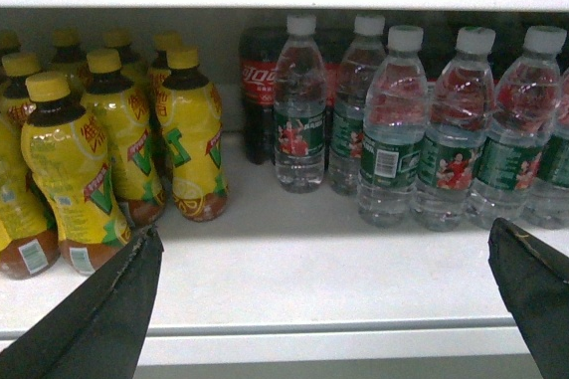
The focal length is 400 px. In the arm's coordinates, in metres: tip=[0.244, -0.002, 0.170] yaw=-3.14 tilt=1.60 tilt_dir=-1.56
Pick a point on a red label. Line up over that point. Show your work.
Red label: at (259, 75)
Going straight down, the gripper lands: below the image
Error right in the image ≈ -0.043 m
Error up in the image ≈ 0.403 m
Image right, in the arm's axes = (cos(yaw), sin(yaw)) = (cos(-3.14), sin(-3.14)) = (-1.000, -0.002)
Image up, in the arm's axes = (-sin(yaw), cos(yaw)) = (0.002, -1.000)
Move = error right * image right + error up * image up = -0.043 * (-1.000, -0.002) + 0.403 * (0.002, -1.000) = (0.044, -0.403) m
Target = tip + move = (0.244, -0.002) + (0.044, -0.403) = (0.288, -0.405) m
Distance to move = sqrt(0.044^2 + (-0.403)^2) = 0.405 m
Already lined up (within 0.02 m)? 0.405 >= 0.02, so no
